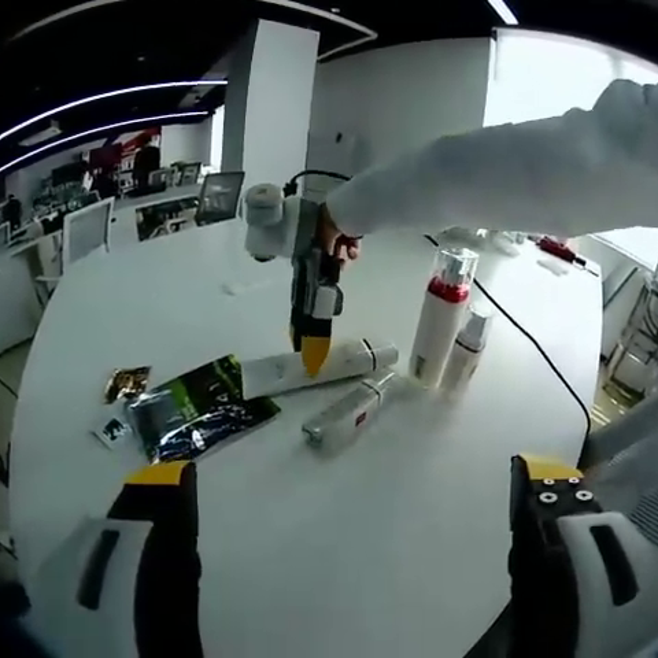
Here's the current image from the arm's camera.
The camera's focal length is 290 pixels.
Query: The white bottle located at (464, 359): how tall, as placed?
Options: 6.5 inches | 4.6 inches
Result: 4.6 inches
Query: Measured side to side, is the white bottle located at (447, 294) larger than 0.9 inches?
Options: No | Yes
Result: Yes
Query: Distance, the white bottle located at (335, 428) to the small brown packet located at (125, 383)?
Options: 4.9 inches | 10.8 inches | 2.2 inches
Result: 10.8 inches
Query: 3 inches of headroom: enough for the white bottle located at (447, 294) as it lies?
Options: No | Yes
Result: No
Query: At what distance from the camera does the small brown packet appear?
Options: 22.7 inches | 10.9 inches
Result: 10.9 inches
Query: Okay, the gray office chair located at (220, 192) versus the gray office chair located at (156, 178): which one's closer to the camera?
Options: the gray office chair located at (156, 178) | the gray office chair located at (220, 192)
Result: the gray office chair located at (220, 192)
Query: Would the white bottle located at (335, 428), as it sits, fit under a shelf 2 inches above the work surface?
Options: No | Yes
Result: Yes
